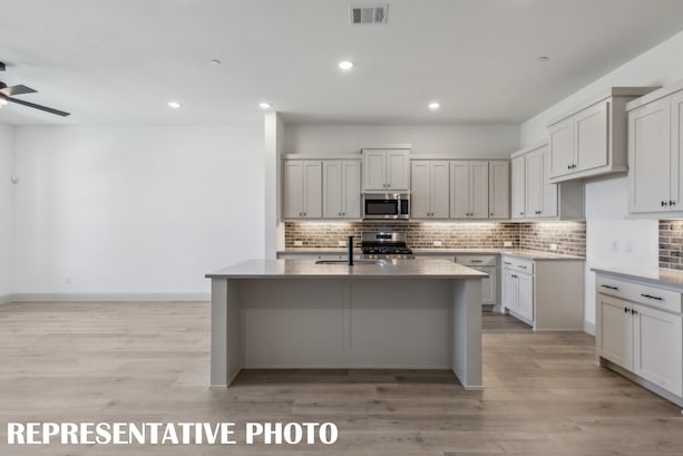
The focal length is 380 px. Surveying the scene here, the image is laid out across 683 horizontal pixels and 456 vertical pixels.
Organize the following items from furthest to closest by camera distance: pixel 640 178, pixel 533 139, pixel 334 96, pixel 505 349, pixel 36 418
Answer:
pixel 533 139 > pixel 334 96 > pixel 505 349 > pixel 640 178 > pixel 36 418

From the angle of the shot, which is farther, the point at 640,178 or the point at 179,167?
the point at 179,167

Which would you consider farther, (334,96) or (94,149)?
(94,149)

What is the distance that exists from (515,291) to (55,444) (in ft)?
16.6

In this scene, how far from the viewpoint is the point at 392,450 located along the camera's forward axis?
220cm

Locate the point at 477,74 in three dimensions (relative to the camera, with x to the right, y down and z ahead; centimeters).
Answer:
(148, -167, 413)

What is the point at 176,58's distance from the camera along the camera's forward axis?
3774 millimetres

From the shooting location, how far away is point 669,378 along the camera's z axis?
2706mm

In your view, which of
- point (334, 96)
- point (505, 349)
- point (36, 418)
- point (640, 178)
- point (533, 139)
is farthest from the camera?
point (533, 139)

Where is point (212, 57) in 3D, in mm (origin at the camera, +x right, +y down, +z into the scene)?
(-1266, -1671, 3745)

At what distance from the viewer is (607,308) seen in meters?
3.34

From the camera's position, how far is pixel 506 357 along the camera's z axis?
3.76 m

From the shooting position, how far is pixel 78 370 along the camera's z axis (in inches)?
136

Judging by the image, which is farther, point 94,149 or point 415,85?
point 94,149

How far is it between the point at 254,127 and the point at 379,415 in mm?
5099

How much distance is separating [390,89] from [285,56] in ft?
4.70

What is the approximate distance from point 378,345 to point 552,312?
2.62m

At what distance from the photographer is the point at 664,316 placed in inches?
108

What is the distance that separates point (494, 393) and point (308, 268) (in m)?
1.81

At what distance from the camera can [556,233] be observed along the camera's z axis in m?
5.26

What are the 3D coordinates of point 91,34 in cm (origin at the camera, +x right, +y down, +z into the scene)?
(-215, -167, 330)

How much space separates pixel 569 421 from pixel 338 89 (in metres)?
3.93

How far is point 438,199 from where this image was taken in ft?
19.7
